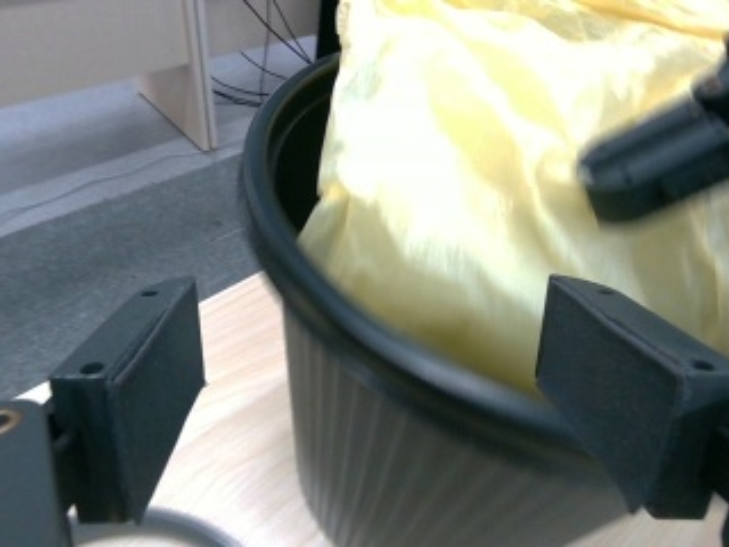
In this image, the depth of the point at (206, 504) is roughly 0.35 m.
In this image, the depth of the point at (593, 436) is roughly 0.09 m.
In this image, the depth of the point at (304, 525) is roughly 0.35 m.
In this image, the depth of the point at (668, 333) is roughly 0.08 m.
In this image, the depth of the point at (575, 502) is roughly 0.18 m.
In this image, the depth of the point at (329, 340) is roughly 0.15 m.
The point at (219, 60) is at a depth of 2.15 m.
